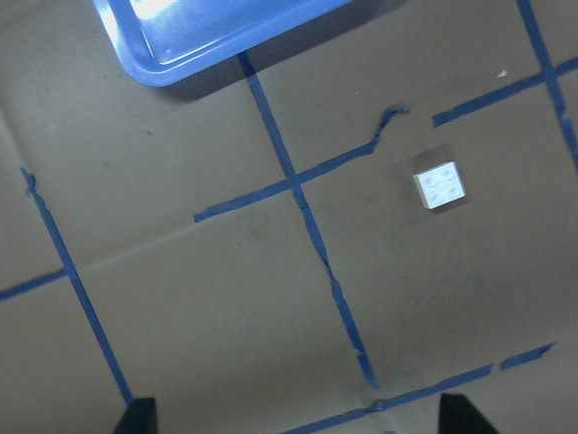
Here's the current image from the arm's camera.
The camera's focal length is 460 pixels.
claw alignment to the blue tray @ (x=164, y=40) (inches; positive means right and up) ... [-4.0, 8.3]
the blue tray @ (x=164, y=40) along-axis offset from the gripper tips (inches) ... 11.5
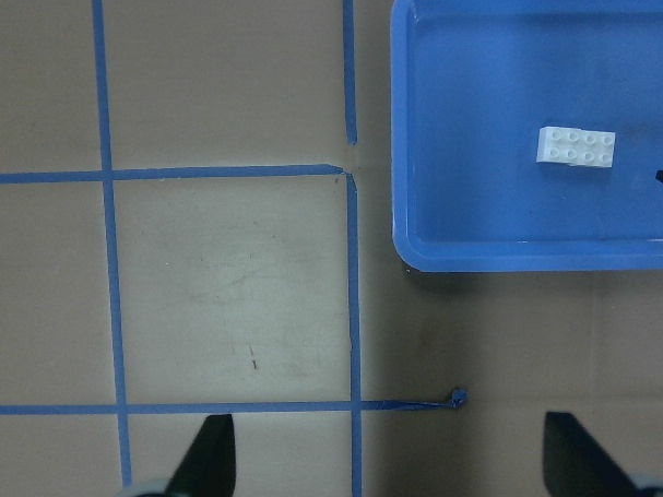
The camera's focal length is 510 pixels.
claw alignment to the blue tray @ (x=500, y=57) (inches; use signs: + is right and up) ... [5.0, 7.5]
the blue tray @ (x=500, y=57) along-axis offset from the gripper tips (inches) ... 13.6
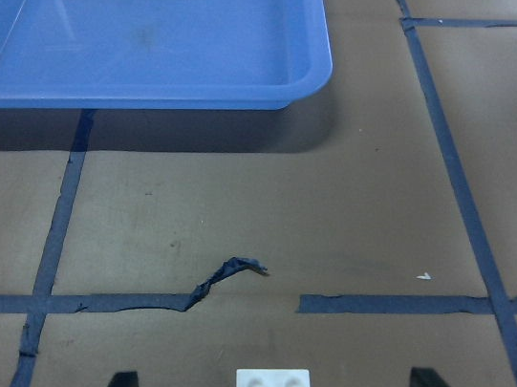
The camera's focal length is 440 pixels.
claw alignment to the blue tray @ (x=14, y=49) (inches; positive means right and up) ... [-7.3, 6.7]
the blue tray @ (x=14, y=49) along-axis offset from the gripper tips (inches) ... 8.0
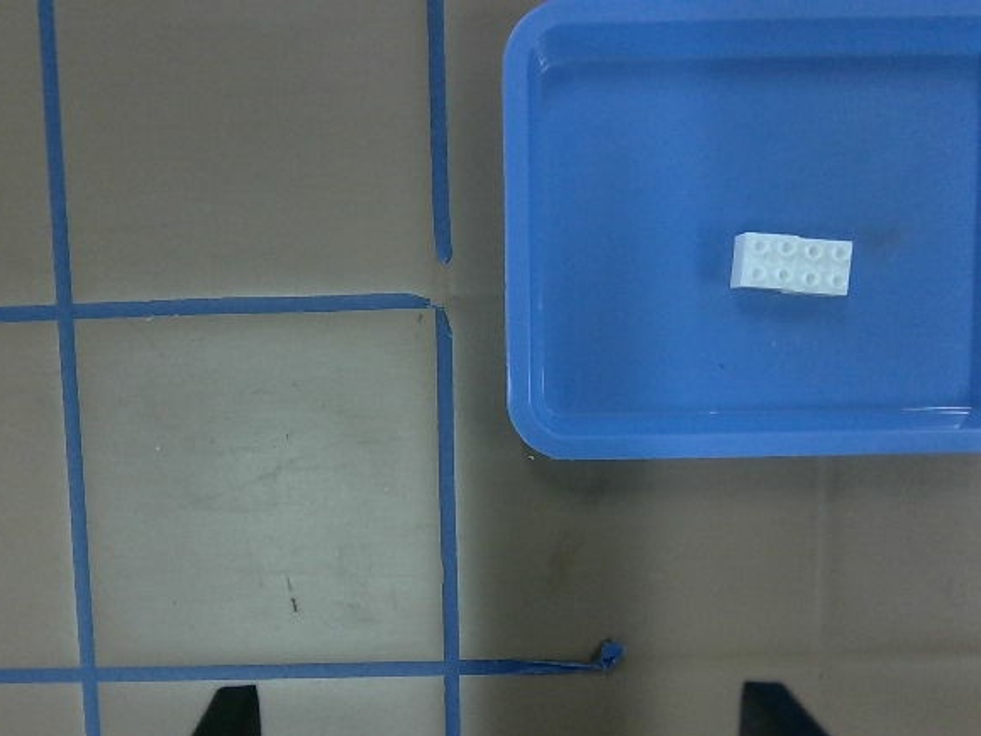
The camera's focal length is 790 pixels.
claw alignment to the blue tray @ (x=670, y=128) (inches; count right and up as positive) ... [4.9, 7.6]
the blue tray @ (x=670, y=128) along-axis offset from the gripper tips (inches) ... 13.6
